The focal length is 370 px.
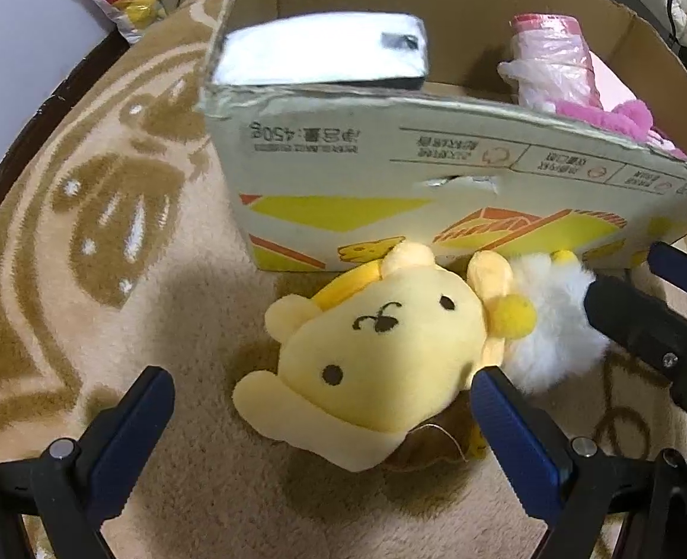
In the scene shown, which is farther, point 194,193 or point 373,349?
point 194,193

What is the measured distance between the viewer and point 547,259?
0.463ft

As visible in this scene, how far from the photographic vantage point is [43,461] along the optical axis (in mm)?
51

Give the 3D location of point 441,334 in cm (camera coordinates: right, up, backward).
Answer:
(3.3, -1.9, -11.9)

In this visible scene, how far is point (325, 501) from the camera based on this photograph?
0.130 meters

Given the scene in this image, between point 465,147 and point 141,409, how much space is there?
0.349 ft

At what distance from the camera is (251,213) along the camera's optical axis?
4.47 inches

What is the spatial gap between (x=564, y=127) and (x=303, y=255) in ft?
0.351

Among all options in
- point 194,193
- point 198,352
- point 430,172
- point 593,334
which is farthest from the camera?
point 194,193

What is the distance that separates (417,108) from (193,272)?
0.421 feet

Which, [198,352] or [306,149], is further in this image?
[198,352]

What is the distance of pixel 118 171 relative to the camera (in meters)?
0.191

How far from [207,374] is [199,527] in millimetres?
69

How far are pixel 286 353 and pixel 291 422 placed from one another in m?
0.024

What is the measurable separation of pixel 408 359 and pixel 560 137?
80mm

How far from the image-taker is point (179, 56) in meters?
0.240

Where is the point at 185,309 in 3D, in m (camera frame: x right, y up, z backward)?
(-0.071, -0.014, -0.155)

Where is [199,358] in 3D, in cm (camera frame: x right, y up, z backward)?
(-6.2, -3.5, -14.7)

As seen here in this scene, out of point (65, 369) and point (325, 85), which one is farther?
point (65, 369)

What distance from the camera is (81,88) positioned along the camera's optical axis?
78.2cm

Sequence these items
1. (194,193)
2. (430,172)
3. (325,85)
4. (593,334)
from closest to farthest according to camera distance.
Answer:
(325,85) < (430,172) < (593,334) < (194,193)

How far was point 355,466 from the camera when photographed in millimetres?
114

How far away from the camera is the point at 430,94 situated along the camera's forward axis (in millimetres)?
69
